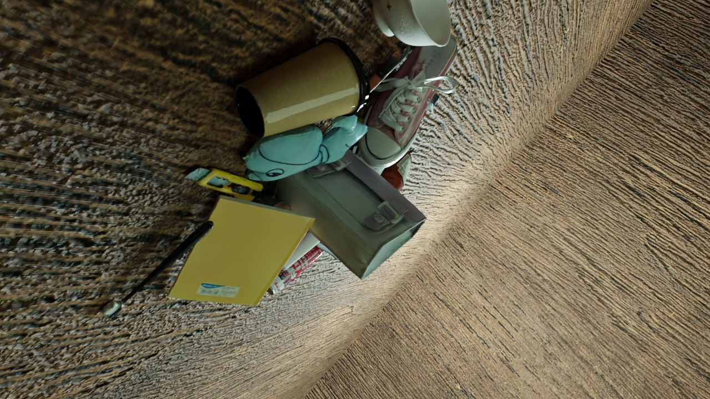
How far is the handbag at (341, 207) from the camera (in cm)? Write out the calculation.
Opposite edges: (292, 175), (382, 264)
Physical span parallel to the image plane ≈ 19.4 cm
Span in the image = √((382 − 292)² + (264 − 175)²) = 127 px
Focal length ≈ 510 px
Depth = focal length × physical span / span in the image = 510 × 19.4 / 127 = 77.9 cm
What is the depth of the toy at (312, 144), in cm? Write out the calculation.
Opposite edges: (244, 164), (367, 129)
Physical span parallel to the image plane ≈ 16.5 cm
Span in the image = √((367 − 244)² + (164 − 129)²) = 128 px
Depth = focal length × physical span / span in the image = 510 × 16.5 / 128 = 65.7 cm
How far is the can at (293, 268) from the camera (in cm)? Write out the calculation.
Opposite edges: (267, 292), (320, 248)
Physical span parallel to the image plane ≈ 13.6 cm
Span in the image = √((320 − 267)² + (292 − 248)²) = 69 px
Depth = focal length × physical span / span in the image = 510 × 13.6 / 69 = 100.5 cm
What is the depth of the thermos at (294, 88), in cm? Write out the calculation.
Opposite edges: (244, 126), (362, 63)
Physical span parallel to the image plane ≈ 14.9 cm
Span in the image = √((362 − 244)² + (126 − 63)²) = 134 px
Depth = focal length × physical span / span in the image = 510 × 14.9 / 134 = 56.7 cm
